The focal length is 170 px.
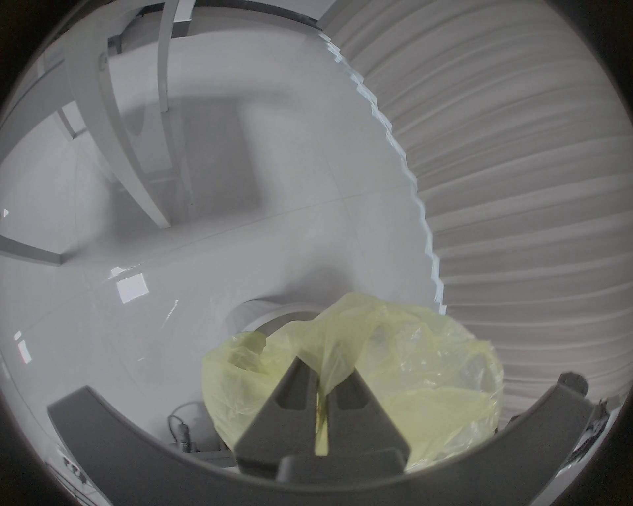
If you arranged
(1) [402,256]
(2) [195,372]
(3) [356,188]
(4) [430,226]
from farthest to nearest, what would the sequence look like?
1. (4) [430,226]
2. (1) [402,256]
3. (3) [356,188]
4. (2) [195,372]

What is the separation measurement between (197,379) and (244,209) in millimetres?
447

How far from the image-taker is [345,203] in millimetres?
623

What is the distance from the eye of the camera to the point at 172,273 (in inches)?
12.37

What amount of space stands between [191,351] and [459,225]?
1370 millimetres

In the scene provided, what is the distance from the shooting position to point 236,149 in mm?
422

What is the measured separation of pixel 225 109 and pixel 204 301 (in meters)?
0.580

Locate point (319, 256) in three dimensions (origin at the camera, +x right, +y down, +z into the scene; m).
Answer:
(0.014, 0.011, 0.535)

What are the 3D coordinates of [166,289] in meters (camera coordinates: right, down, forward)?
(-0.332, 0.081, 0.302)

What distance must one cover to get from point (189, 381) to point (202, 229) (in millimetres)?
374

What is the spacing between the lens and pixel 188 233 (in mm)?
342

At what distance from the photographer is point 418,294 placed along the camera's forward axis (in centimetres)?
87.1

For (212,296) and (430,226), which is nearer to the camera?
(212,296)

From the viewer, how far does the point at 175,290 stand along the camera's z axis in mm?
313

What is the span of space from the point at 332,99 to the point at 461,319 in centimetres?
157.1

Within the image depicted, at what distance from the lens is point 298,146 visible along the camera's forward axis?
542 millimetres

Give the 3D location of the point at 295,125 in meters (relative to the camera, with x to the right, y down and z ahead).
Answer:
(-0.073, -0.478, 0.546)

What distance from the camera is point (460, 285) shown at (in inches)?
35.80

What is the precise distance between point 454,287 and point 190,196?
56.21 inches

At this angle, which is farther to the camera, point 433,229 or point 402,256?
point 433,229

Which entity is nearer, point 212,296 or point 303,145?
point 212,296

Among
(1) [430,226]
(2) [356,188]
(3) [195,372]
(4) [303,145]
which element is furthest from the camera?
(1) [430,226]

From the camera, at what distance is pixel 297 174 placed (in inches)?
20.70
